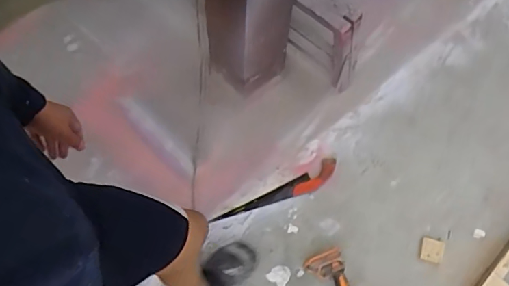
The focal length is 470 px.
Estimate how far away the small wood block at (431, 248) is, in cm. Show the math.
Edges: (420, 247), (443, 252)
Real span: about 7.5 cm
Apparent span = sqrt((443 - 420)^2 + (252 - 247)^2) = 24 px
Distance = focal length * real span / apparent span = 470 * 7.5 / 24 = 146.9 cm
